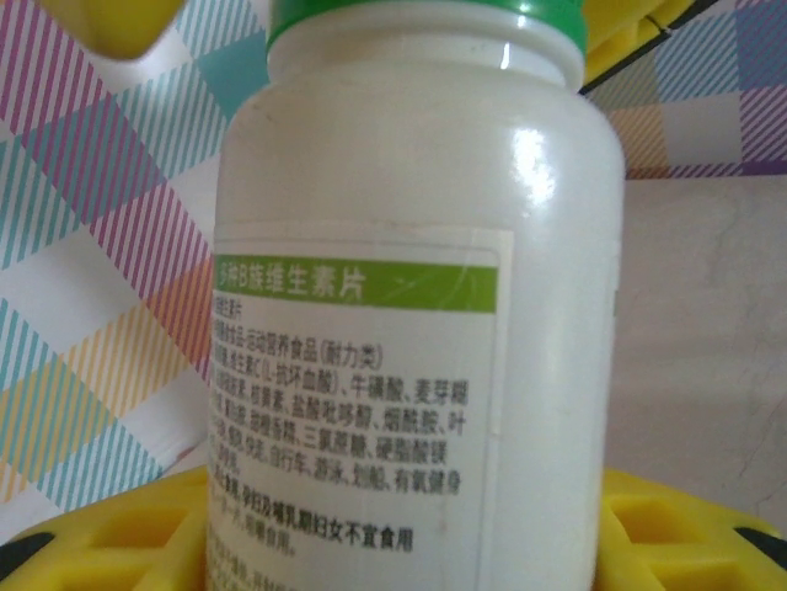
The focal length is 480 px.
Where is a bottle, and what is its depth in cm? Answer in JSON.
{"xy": [419, 208], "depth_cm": 4.1}
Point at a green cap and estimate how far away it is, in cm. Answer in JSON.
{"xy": [569, 25], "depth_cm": 5.4}
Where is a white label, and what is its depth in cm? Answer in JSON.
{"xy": [359, 337], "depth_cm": 4.2}
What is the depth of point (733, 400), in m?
0.32
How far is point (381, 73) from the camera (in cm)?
4.4
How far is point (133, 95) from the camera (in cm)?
46.2
